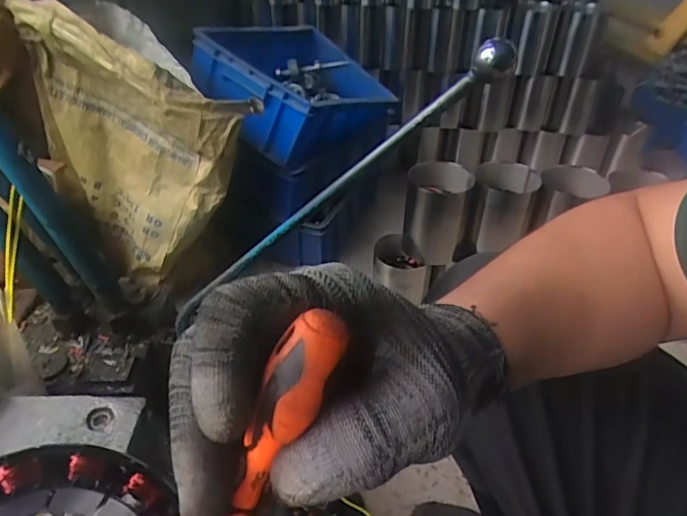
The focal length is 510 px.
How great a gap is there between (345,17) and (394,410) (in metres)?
1.35

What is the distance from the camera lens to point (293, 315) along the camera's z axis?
16.5cm

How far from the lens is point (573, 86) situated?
1.58 m

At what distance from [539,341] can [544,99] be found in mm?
1515

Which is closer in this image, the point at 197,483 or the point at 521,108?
the point at 197,483

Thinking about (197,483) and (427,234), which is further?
(427,234)

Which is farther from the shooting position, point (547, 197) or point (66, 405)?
point (547, 197)

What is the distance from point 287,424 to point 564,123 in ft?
5.63

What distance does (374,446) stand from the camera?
15.3 cm

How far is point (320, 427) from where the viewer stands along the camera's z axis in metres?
0.16

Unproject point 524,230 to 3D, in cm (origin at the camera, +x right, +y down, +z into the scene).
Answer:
(35.8, -5.4, 100.9)

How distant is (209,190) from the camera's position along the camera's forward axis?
94.3 centimetres

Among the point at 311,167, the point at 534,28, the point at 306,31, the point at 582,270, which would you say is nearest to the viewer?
the point at 582,270

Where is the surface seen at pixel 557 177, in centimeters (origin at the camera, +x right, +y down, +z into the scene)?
(41.5, -15.5, 99.1)

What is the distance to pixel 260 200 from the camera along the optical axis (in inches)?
44.01

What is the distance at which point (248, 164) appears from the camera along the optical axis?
3.337 ft

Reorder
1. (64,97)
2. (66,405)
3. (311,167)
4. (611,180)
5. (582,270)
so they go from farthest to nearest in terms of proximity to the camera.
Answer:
1. (311,167)
2. (611,180)
3. (64,97)
4. (66,405)
5. (582,270)

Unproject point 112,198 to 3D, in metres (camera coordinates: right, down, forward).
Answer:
(-0.449, -0.115, 0.991)

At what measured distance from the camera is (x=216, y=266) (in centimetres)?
129.0

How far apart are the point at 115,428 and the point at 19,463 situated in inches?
7.37

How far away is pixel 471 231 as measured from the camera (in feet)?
3.35

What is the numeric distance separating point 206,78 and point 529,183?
71.1 centimetres

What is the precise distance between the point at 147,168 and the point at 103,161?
3.60 inches
